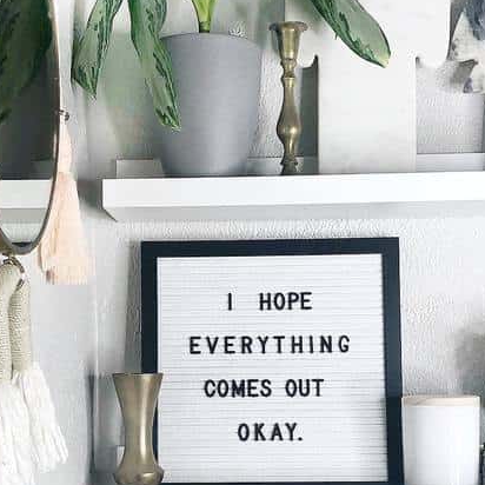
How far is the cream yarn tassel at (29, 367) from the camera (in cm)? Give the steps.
Opposite edges: (14, 289), (55, 469)
Actual span: about 17.1 cm
Span in pixels = sqrt((55 - 14)^2 + (469 - 289)^2) = 185 px
Focal length: about 1070 px
Depth = focal length * actual span / span in pixels = 1070 * 17.1 / 185 = 98.9 cm
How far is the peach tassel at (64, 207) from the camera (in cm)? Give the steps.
Opposite edges: (60, 115), (79, 283)
Actual span: about 18.2 cm
Span in pixels = sqrt((79 - 60)^2 + (283 - 115)^2) = 169 px
Depth = focal length * actual span / span in pixels = 1070 * 18.2 / 169 = 115.2 cm
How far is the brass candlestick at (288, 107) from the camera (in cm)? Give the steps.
Opposite edges: (288, 21), (288, 175)
Actual span: about 20.4 cm
Span in pixels = 175 - 21 = 154 px
Depth = focal length * actual span / span in pixels = 1070 * 20.4 / 154 = 141.7 cm
